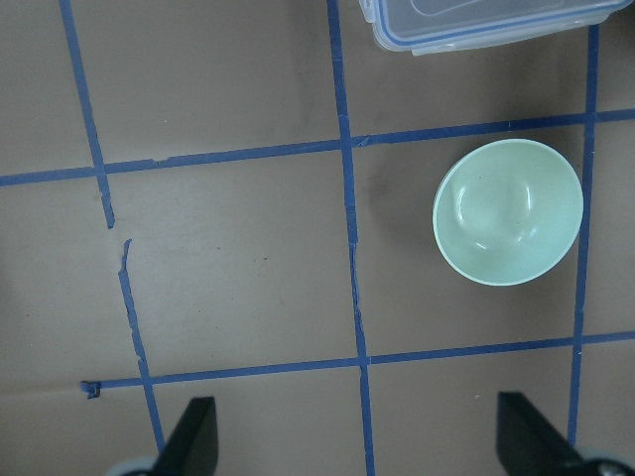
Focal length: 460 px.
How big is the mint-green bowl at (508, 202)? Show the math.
Real size ≈ 13.5 cm
Edge pixels: (438, 247), (577, 178)
Apparent size = √((577 - 438)² + (247 - 178)²) = 155 px
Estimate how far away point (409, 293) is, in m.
0.50
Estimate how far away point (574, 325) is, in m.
0.51
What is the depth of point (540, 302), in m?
0.50
